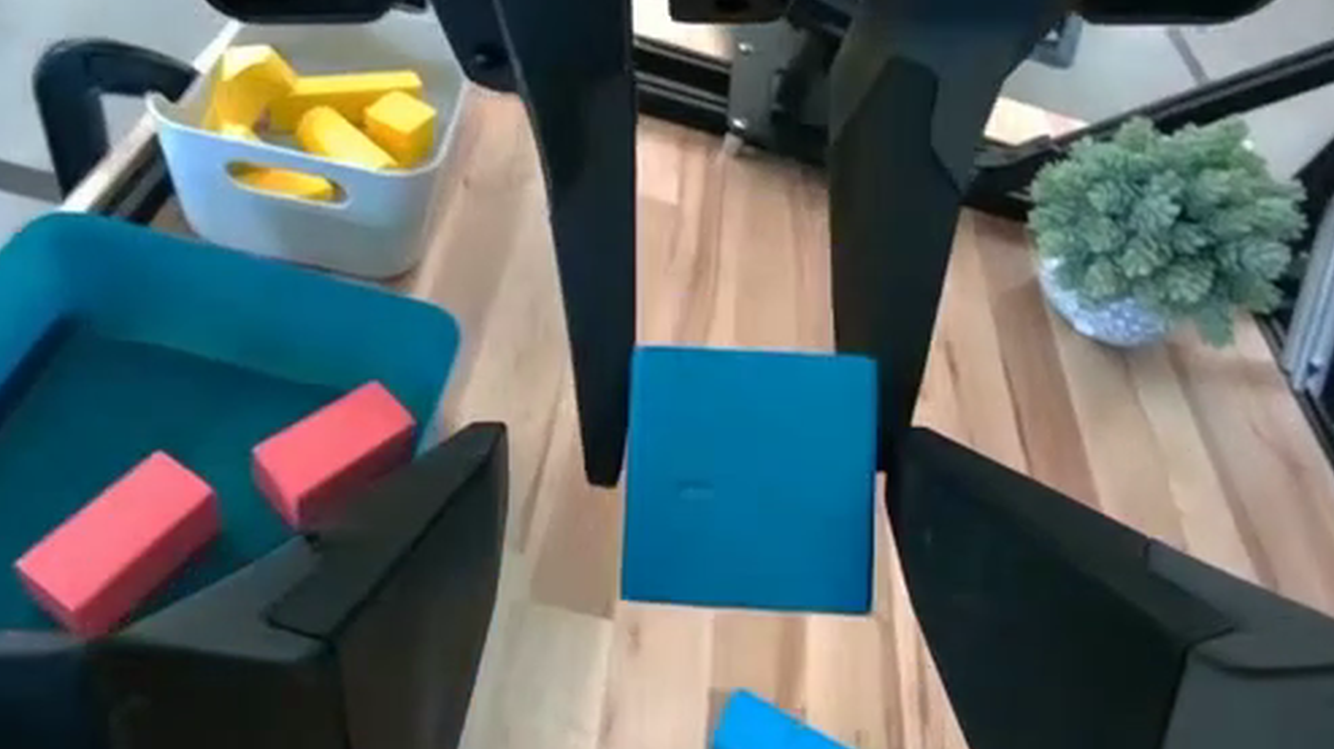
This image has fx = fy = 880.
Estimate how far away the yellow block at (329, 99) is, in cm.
49.7
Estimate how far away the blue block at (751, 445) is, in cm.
10.7
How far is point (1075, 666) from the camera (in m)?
0.069
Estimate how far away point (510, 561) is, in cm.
38.2
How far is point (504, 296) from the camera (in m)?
0.484
